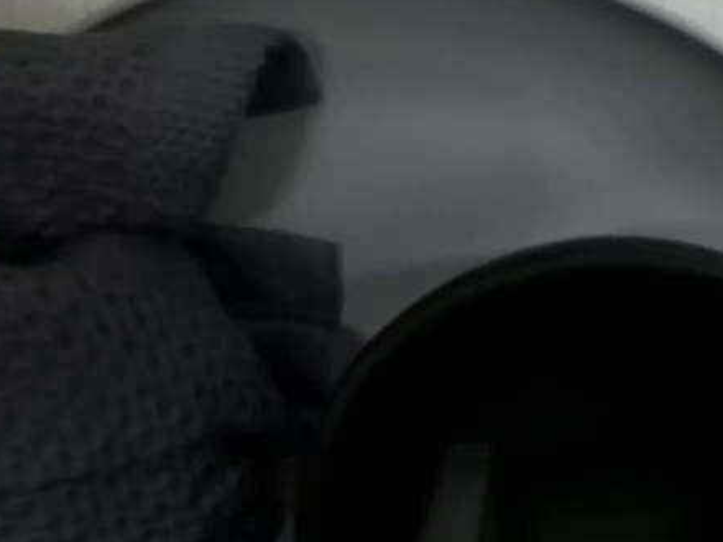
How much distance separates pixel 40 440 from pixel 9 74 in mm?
70

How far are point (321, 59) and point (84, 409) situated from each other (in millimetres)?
89

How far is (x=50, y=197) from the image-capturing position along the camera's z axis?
25.3 centimetres

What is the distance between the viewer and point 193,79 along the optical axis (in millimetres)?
241

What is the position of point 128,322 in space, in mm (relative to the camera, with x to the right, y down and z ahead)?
(-42, 10, 234)

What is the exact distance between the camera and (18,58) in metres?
0.24

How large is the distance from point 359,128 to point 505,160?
1.28 inches

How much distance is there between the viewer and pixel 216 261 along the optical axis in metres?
0.28

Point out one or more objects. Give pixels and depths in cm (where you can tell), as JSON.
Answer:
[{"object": "grey plate", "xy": [552, 124], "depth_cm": 25.7}, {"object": "black bowl", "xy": [667, 398]}]

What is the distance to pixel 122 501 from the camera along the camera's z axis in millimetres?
234

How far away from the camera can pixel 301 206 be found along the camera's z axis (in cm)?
27.8

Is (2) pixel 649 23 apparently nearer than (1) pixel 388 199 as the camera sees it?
Yes

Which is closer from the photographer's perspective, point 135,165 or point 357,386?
point 357,386

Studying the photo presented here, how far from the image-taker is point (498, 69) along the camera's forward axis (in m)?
0.26

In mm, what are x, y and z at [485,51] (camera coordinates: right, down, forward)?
(26, -46, 254)

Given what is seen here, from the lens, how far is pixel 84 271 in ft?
0.77

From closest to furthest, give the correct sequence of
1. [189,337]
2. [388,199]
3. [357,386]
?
[357,386] → [189,337] → [388,199]

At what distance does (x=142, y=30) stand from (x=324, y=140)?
0.139 ft
